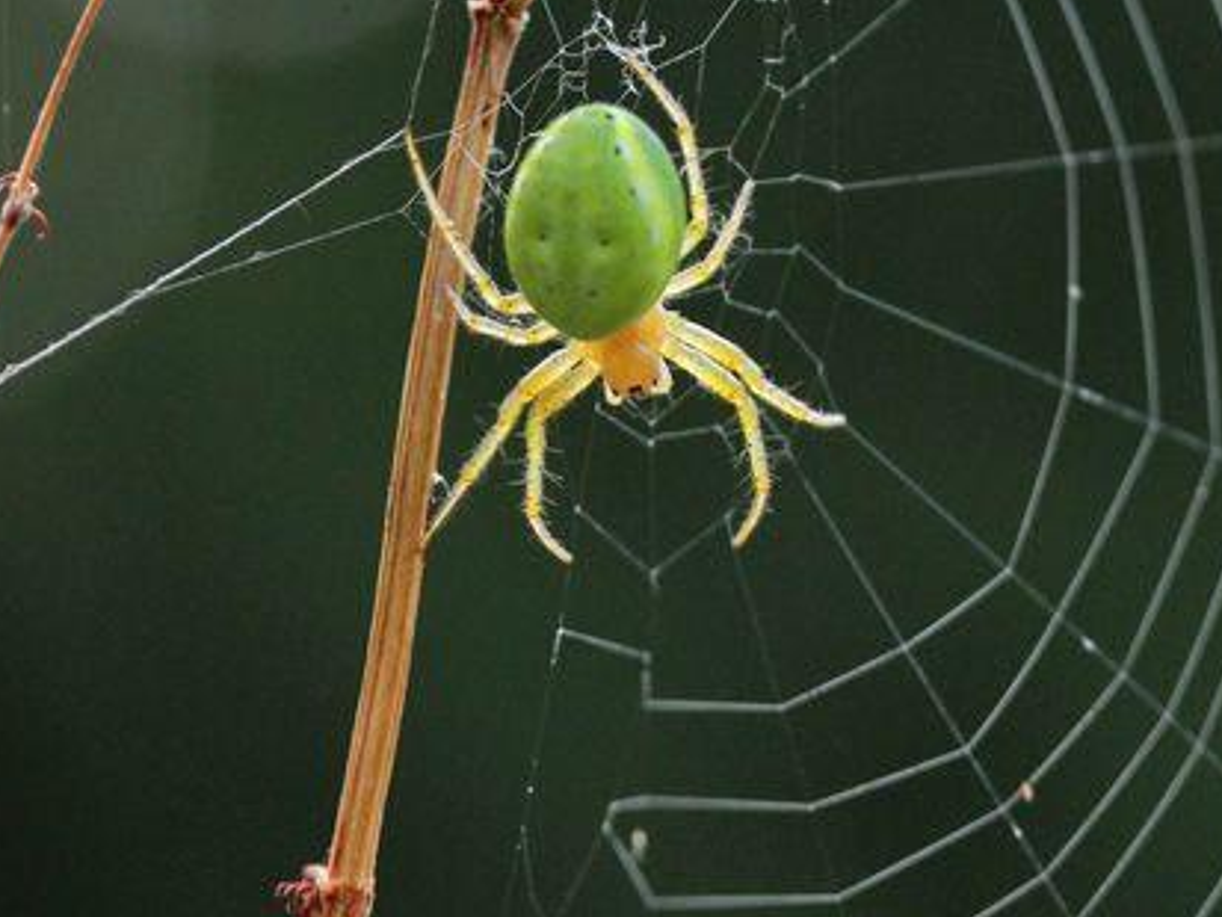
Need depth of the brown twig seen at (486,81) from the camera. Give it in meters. 0.081 meters
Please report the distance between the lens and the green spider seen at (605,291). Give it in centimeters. 8.1 centimeters
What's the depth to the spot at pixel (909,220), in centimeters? 10.0 centimeters
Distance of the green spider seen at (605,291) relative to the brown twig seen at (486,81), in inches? 0.2 inches
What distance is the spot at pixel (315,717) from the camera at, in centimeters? 9.3 centimeters
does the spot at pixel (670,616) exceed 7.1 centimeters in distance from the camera Yes
